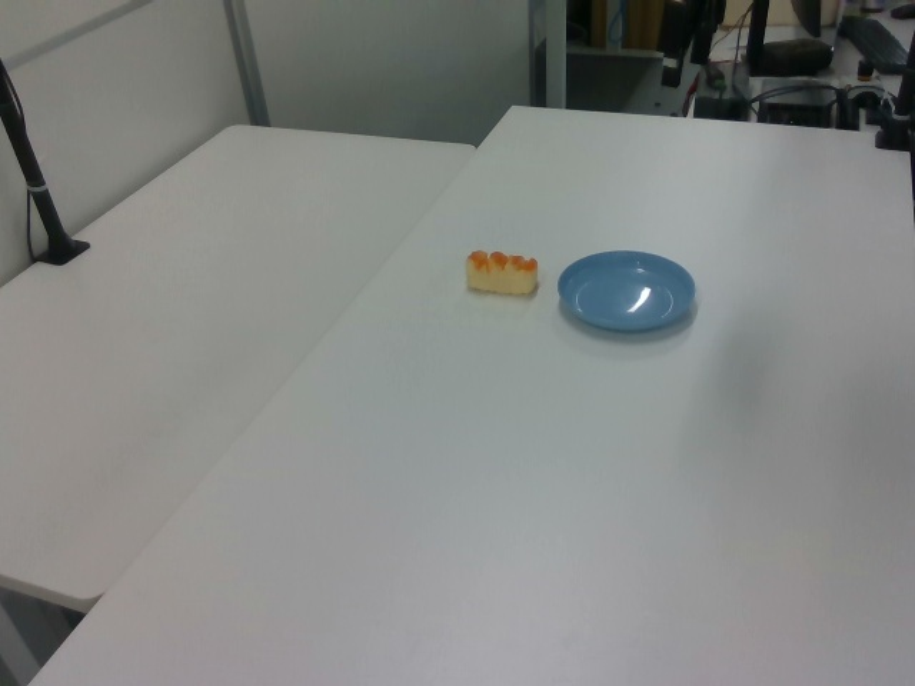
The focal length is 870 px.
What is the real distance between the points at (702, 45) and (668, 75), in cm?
9.8
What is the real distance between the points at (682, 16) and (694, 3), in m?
0.032
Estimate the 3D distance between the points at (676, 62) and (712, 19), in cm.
8.6
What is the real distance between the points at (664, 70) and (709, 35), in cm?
10.6
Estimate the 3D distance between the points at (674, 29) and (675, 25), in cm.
0.5
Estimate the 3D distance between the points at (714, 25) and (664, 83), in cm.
10.5
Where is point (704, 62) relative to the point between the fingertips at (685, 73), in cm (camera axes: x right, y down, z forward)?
3.0, -2.2, 2.3
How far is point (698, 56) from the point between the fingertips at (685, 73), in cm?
4.4
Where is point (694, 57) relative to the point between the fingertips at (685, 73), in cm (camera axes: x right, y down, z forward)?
1.8, -2.9, 2.8
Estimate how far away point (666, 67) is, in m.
1.030
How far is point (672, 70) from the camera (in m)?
1.027
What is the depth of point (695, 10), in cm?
100.2
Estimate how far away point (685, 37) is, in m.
1.010
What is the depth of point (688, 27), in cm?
102.4
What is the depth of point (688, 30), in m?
1.010
